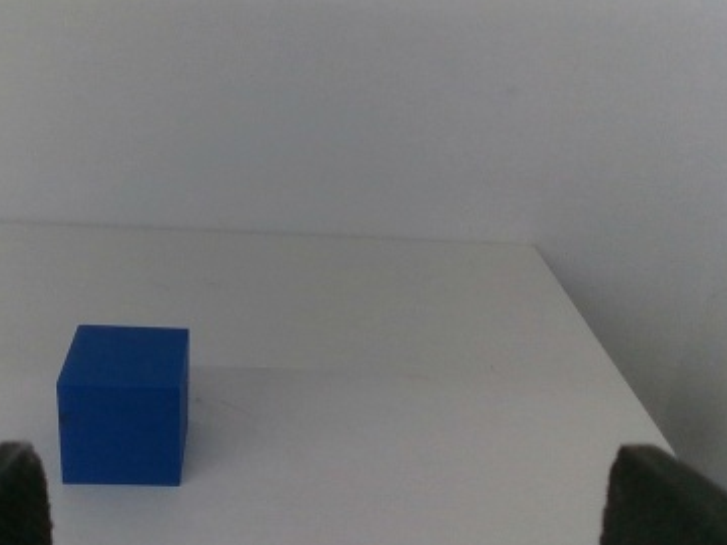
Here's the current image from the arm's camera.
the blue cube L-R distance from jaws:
Left: 7 centimeters.
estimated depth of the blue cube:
37 centimeters.
